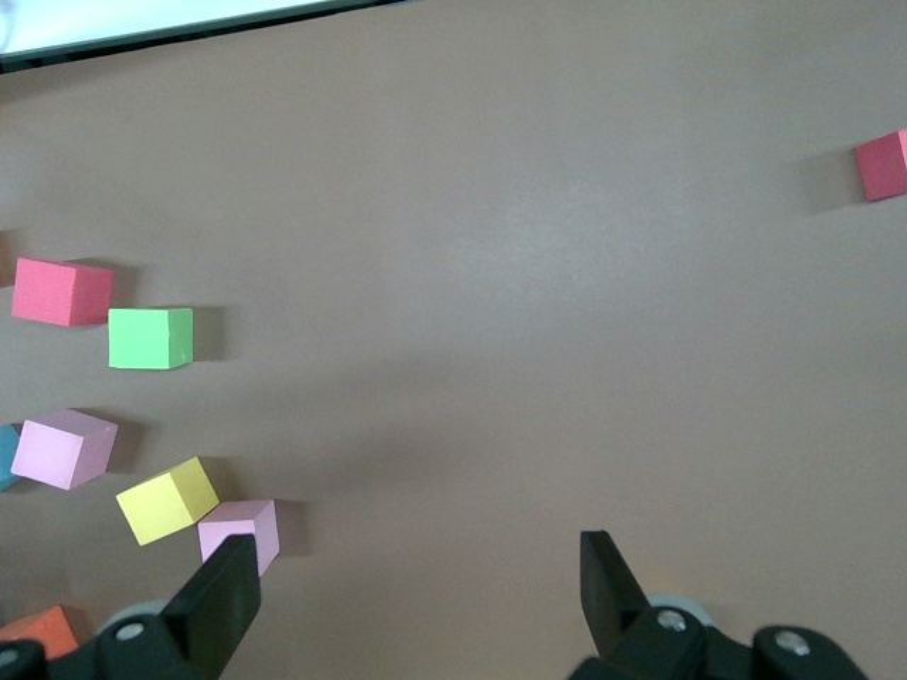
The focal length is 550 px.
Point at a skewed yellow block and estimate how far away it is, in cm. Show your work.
Location: (175, 499)
Opposite edges: (156, 476), (182, 528)
Apparent span = √((182 − 156)² + (528 − 476)²) = 58 px
True span ≈ 6.0 cm
Distance from the camera = focal length × true span / apparent span = 550 × 6.0 / 58 = 56.9 cm
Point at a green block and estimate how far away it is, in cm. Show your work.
Location: (149, 339)
Opposite edges: (150, 309), (150, 369)
Apparent span = 369 − 309 = 60 px
True span ≈ 6.0 cm
Distance from the camera = focal length × true span / apparent span = 550 × 6.0 / 60 = 55.0 cm
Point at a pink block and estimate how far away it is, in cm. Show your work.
Location: (64, 449)
Opposite edges: (54, 484), (75, 411)
Apparent span = √((75 − 54)² + (484 − 411)²) = 76 px
True span ≈ 8.1 cm
Distance from the camera = focal length × true span / apparent span = 550 × 8.1 / 76 = 58.6 cm
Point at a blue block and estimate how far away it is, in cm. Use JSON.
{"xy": [7, 432], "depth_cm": 60.9}
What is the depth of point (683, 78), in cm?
57.7
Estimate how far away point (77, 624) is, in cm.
63.4
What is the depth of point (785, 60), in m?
0.573
